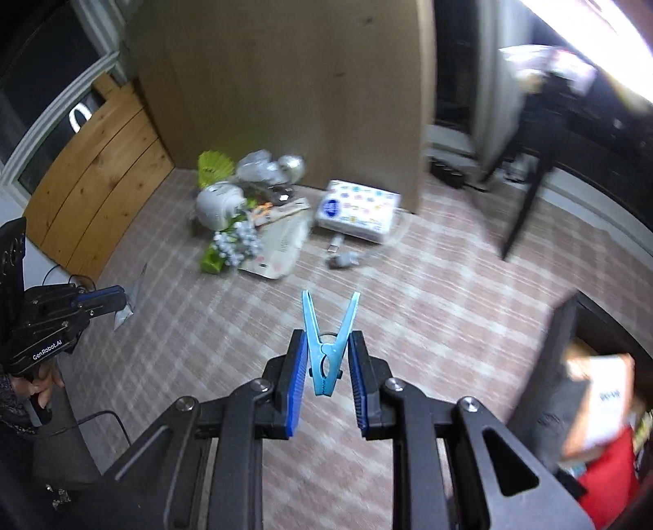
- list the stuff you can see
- A blue clothes peg, gripper jaws, silver ornaments, artificial flowers, a white box with colored dots, wooden boards, a tripod, a dark bin with items in it, and part of a person's hand by a black device.
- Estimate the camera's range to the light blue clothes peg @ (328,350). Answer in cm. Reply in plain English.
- The depth of the light blue clothes peg @ (328,350) is 11.0 cm.
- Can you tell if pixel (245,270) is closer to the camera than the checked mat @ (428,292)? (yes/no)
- No
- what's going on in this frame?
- A gripper holds its two dark jaws around a light blue clothes peg above a plaid surface, with a pile of decorations, a patterned box and a bin of items around it.
